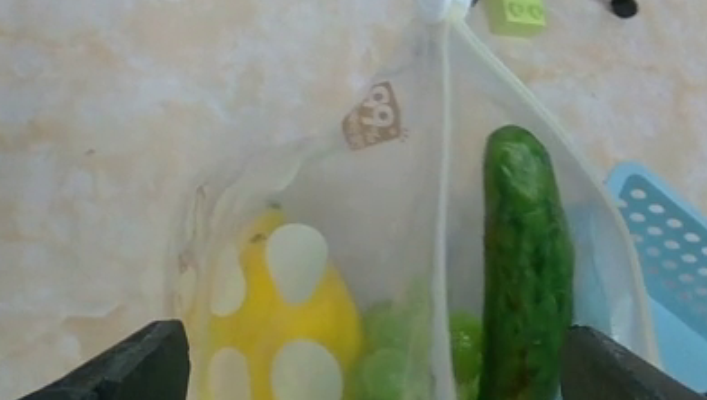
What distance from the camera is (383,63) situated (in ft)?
1.637

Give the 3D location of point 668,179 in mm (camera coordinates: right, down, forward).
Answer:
(232, -15, 570)

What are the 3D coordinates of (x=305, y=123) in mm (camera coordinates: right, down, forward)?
(-28, -45, 467)

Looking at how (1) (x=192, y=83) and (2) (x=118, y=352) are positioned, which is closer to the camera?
(2) (x=118, y=352)

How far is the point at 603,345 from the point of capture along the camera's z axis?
0.126 m

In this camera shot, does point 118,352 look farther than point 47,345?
No

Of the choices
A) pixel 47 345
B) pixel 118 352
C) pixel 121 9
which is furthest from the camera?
pixel 121 9

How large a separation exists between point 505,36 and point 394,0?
0.284ft

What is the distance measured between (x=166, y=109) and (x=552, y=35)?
0.289 m

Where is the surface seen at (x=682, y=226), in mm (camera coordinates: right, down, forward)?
(195, 16, 456)

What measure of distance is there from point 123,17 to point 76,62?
1.54 inches

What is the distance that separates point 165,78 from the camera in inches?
17.28

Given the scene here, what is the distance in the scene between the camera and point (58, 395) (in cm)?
10.5

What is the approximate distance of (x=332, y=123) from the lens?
0.475 m

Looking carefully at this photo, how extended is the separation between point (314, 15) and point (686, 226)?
10.17 inches

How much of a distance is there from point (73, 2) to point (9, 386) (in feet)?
0.678

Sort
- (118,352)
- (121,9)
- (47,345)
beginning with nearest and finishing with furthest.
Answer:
(118,352), (47,345), (121,9)

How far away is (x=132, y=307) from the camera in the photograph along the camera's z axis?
15.48 inches

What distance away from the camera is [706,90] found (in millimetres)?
617

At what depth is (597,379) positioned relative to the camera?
12.1cm

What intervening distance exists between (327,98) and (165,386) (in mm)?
356

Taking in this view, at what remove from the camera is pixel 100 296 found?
389 millimetres
